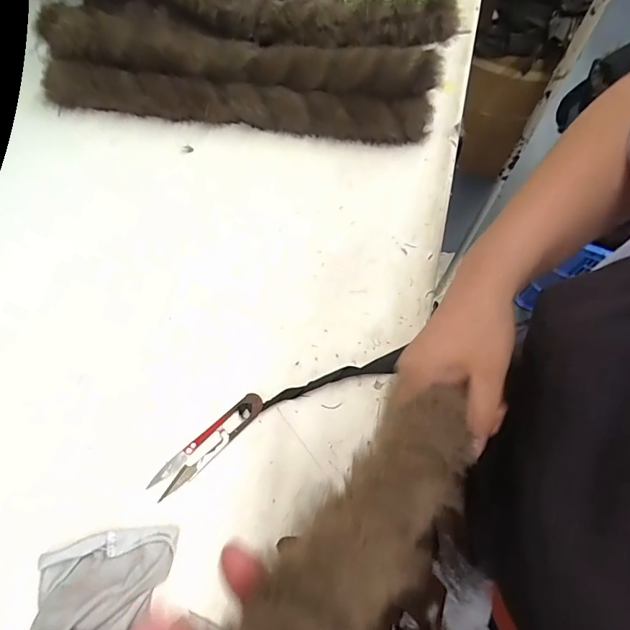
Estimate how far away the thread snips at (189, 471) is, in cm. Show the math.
Edge pixels: (147, 489), (258, 395)
Real size ≈ 11.0 cm
Apparent size = √((258 − 147)² + (489 − 395)²) = 145 px
Focal length ≈ 420 px
Distance from the camera = focal length × real size ÷ apparent size = 420 × 11.0 ÷ 145 = 31.9 cm
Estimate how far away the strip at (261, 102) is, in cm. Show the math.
Edge pixels: (43, 84), (430, 122)
Real size ≈ 40.5 cm
Apparent size = √((430 − 43)² + (122 − 84)²) = 389 px
Distance from the camera = focal length × real size ÷ apparent size = 420 × 40.5 ÷ 389 = 43.7 cm
